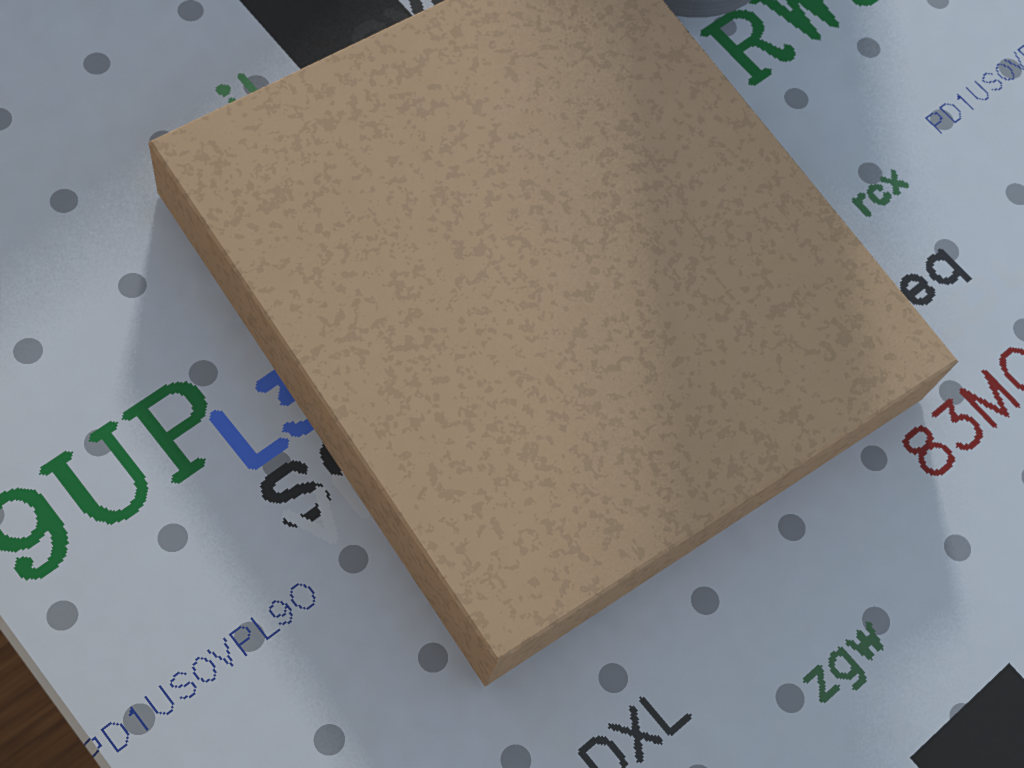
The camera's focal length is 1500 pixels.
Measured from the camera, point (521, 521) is 37.6 cm away.
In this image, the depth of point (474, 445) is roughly 38.3 cm.
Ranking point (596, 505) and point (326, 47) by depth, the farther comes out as point (326, 47).
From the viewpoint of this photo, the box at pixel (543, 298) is 40.2 cm away.
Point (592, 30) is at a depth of 43.8 cm.
